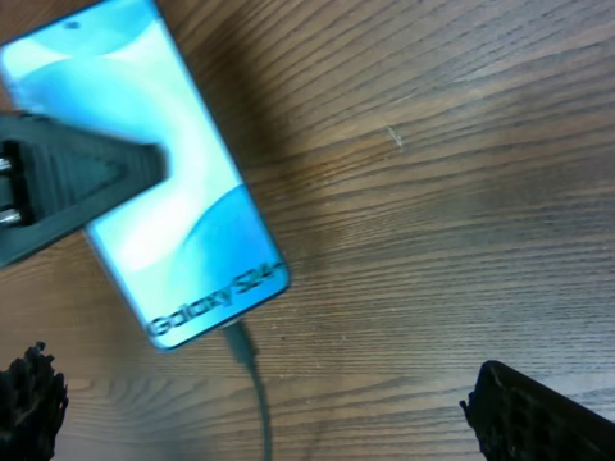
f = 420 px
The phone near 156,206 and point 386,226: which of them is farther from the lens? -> Point 386,226, it's more distant.
